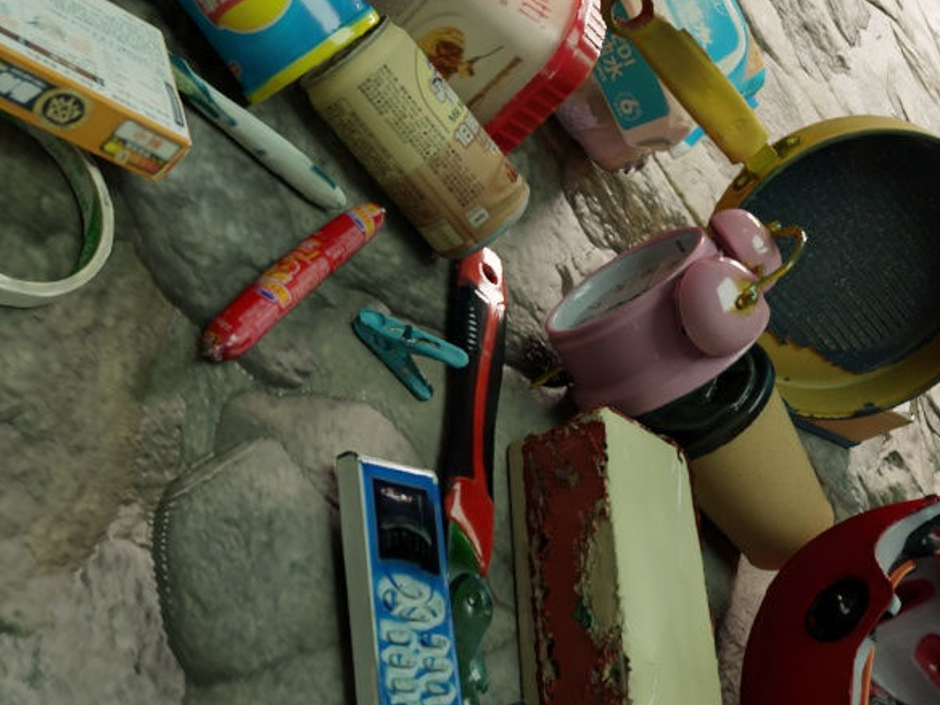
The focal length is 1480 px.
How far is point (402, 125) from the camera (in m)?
0.706
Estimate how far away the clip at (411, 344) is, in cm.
69.1
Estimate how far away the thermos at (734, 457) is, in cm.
86.2
